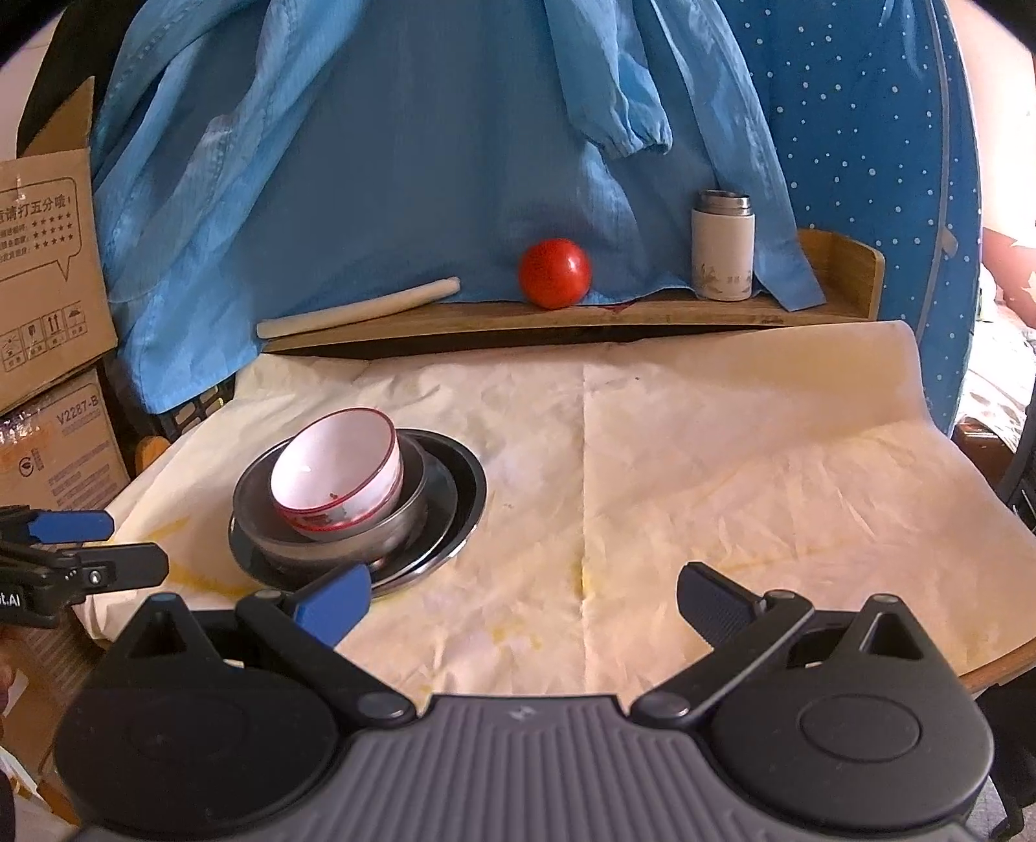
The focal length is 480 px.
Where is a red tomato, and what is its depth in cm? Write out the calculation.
Location: (555, 273)
Edge pixels: (517, 277), (591, 271)
Apparent size = sqrt((591 - 517)**2 + (277 - 271)**2) = 74 px
Actual size ~ 7.1 cm
Distance from the camera = focal length * actual size / apparent size = 480 * 7.1 / 74 = 46.1 cm
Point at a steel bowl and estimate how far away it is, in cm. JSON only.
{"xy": [382, 525], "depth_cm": 25.3}
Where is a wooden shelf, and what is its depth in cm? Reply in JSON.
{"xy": [583, 318], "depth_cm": 44.6}
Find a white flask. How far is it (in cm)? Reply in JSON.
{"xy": [722, 243], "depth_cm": 41.4}
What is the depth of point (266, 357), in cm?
49.3
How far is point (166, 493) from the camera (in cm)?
33.8
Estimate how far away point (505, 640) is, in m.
0.234
